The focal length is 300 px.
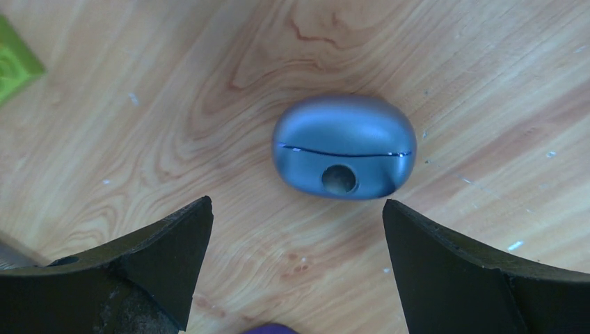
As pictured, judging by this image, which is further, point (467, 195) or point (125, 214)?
point (125, 214)

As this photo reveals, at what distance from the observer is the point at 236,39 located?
0.448 feet

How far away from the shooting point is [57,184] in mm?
198

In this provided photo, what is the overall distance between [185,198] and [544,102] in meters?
0.190

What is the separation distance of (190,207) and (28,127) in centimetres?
13.8

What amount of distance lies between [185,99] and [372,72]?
0.308 feet

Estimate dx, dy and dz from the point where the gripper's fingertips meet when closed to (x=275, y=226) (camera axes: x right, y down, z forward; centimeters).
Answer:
(-1.3, 1.7, 3.3)

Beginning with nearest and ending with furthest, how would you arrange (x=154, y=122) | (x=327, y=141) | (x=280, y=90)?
(x=327, y=141) < (x=280, y=90) < (x=154, y=122)

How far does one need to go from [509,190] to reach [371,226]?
0.070m

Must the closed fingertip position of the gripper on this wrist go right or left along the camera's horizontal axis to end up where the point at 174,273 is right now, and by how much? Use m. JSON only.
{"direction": "left", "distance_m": 0.042}

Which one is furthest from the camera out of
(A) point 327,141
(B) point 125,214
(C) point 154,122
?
(B) point 125,214

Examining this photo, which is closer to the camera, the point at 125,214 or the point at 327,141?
the point at 327,141

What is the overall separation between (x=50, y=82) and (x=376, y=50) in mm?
173

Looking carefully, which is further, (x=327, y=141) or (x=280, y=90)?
(x=280, y=90)

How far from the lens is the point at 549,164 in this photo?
138 mm

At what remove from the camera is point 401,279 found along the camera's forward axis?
0.123 metres

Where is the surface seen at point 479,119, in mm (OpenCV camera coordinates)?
(80, -23, 134)

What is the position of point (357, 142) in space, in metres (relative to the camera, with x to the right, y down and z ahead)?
(0.023, -0.011, 0.120)

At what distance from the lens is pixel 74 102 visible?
0.547 ft

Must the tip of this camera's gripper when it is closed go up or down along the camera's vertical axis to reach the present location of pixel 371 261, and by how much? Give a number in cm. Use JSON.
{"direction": "down", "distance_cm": 3.8}

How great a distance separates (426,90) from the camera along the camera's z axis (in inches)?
5.21

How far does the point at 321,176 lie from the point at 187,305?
0.244 ft

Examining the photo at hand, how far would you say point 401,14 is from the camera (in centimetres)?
12.1

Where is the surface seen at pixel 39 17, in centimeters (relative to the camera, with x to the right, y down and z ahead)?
(-12.9, -7.6, 14.7)

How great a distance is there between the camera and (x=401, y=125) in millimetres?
120

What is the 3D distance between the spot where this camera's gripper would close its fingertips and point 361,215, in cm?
4.1

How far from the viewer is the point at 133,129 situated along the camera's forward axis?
16.8 cm
